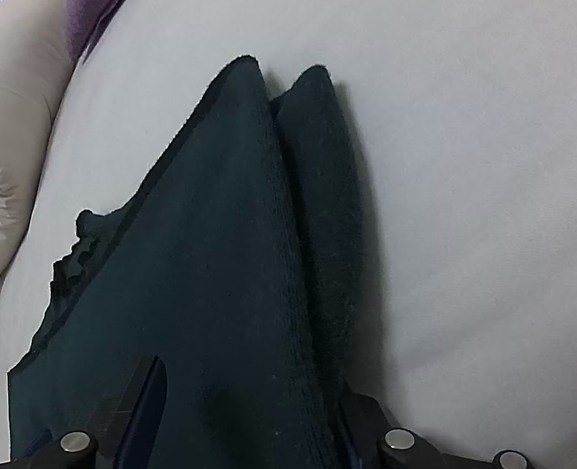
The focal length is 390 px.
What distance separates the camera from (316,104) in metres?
0.13

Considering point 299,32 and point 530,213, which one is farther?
point 299,32

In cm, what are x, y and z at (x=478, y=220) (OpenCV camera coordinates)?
(4.9, -0.4, 9.3)

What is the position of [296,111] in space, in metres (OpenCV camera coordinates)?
(0.004, -0.044, 0.137)

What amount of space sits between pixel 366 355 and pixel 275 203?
0.05m

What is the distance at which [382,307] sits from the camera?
10.8cm

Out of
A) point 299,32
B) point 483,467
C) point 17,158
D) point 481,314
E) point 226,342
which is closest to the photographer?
point 483,467

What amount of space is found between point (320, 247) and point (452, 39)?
0.08 metres

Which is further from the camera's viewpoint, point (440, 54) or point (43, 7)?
point (43, 7)

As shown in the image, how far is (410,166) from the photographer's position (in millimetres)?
112

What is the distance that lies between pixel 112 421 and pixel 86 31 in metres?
0.68

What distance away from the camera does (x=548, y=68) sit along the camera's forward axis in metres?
0.08

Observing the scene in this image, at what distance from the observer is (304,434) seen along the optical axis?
0.09 meters

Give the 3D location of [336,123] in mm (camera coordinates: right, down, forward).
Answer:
(16, -36, 127)

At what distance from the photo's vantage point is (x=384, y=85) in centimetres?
12.5

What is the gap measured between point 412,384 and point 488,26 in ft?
0.34

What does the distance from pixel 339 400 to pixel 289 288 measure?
3.3 centimetres

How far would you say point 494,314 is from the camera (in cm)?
8.4

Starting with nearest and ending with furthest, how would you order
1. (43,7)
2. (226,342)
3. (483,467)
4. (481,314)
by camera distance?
1. (483,467)
2. (481,314)
3. (226,342)
4. (43,7)

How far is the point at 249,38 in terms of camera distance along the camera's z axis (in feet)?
0.65

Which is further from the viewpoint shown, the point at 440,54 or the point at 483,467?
the point at 440,54

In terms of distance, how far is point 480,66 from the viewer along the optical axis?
99mm

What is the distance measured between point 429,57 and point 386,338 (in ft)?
0.29
